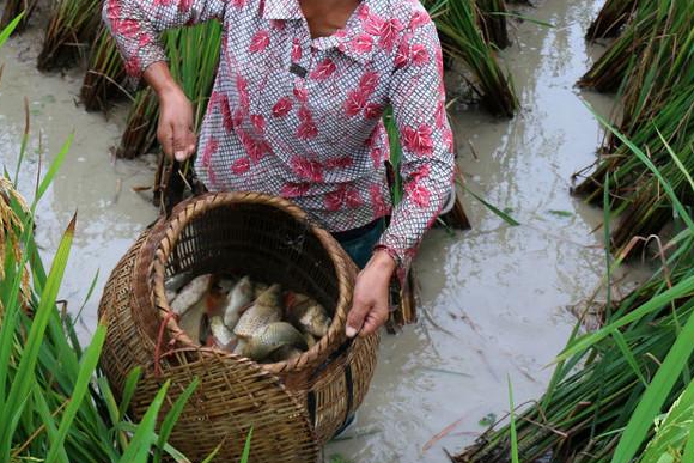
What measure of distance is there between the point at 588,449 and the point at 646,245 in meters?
0.82

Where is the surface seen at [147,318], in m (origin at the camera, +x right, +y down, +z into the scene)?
(-0.33, 0.14, 1.78)

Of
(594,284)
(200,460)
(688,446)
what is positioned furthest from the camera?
(594,284)

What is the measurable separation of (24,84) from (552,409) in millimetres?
1877

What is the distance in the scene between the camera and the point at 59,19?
3070 millimetres

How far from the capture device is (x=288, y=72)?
1991mm

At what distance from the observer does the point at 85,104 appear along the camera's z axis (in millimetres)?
3068

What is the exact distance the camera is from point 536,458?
2.21m

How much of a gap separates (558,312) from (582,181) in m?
0.52

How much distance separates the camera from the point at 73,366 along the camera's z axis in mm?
1618

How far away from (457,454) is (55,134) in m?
1.49

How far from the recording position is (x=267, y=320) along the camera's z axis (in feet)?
6.92

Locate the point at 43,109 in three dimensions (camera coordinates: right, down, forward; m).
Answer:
(-0.89, -0.36, 3.08)

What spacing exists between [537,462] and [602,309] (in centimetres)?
49

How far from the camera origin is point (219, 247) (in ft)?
7.23

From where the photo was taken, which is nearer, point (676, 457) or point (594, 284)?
point (676, 457)

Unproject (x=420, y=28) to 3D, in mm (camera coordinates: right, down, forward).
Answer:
(134, -371, 1940)

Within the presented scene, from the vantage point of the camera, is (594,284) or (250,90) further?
(594,284)

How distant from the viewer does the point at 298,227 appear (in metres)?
2.10

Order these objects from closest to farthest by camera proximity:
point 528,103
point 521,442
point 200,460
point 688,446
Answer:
point 688,446 < point 200,460 < point 521,442 < point 528,103

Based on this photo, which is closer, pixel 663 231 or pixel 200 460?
pixel 200 460

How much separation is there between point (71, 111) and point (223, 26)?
38.9 inches

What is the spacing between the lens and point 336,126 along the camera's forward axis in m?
2.06
